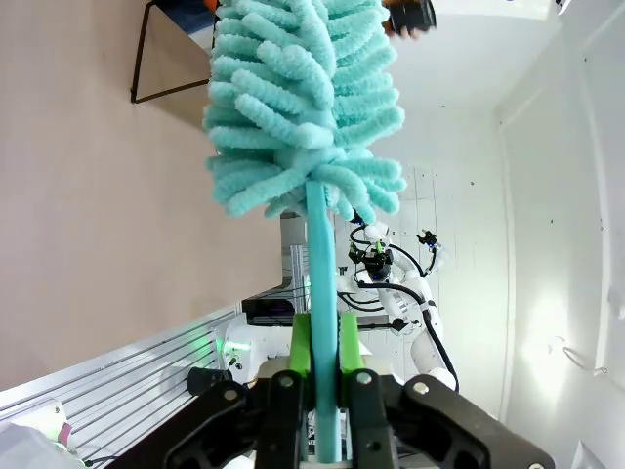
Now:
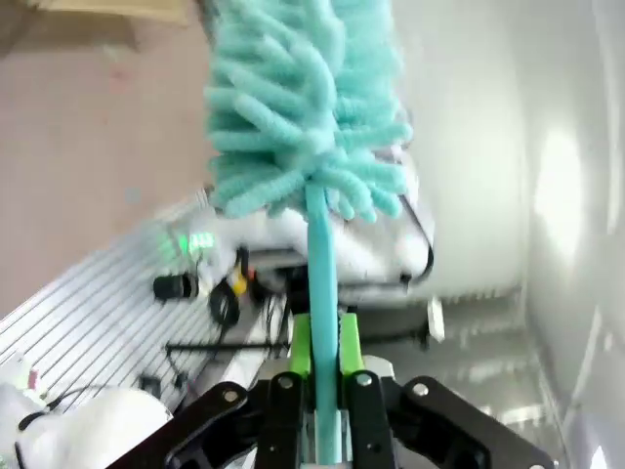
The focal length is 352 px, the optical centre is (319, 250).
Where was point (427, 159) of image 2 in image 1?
hidden
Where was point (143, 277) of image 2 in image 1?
[178, 366]
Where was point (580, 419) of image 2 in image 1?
out of view
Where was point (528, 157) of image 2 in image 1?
[519, 310]
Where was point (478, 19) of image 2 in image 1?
[486, 175]
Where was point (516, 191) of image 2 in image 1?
[503, 341]
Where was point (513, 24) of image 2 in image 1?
[519, 182]
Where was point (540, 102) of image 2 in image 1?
[536, 257]
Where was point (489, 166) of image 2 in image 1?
[480, 317]
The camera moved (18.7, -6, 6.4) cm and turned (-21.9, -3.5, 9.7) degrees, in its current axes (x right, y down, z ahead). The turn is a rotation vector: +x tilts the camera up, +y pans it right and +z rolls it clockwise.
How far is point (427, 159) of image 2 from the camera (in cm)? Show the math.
In image 1: hidden, so can't triangulate
Depth by eye ≈ 367.2 cm
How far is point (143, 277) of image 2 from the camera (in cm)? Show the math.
In image 1: (178, 366)
Lens distortion: too large to triangulate
Depth by eye ≈ 85.6 cm
